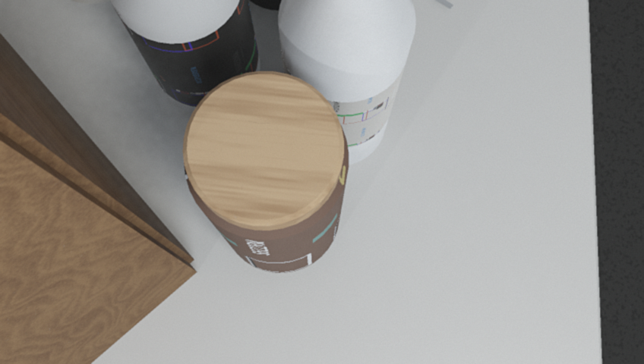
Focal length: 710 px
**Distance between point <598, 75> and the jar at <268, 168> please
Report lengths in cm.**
About 117.6 centimeters

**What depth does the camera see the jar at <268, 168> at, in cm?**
About 28.0 centimeters

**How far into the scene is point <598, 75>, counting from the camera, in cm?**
About 131.3 centimeters

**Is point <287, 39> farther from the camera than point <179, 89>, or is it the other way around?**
Point <179, 89>

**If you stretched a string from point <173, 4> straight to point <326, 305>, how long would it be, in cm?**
About 19.5 centimeters

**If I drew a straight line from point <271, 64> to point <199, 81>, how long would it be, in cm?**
About 7.5 centimeters

